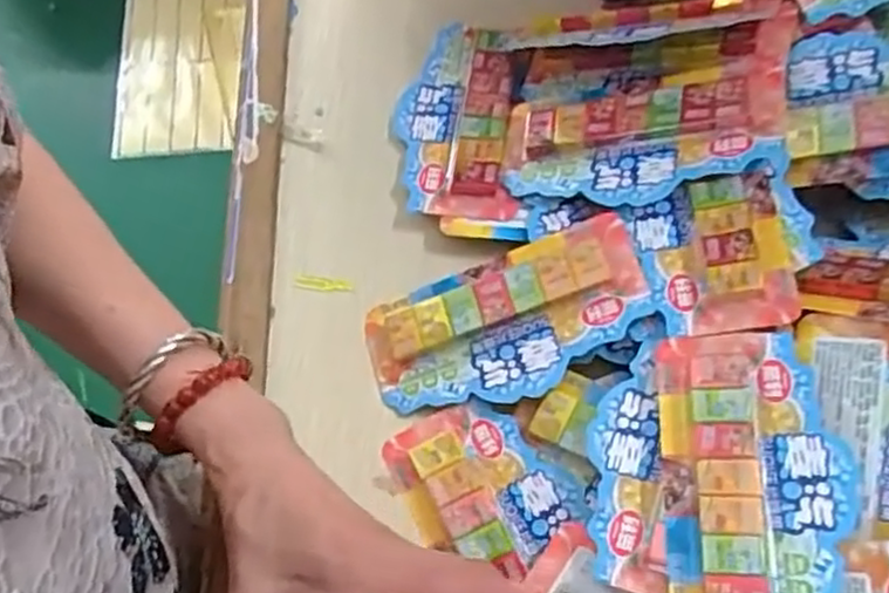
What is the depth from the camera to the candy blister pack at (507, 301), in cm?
41.7
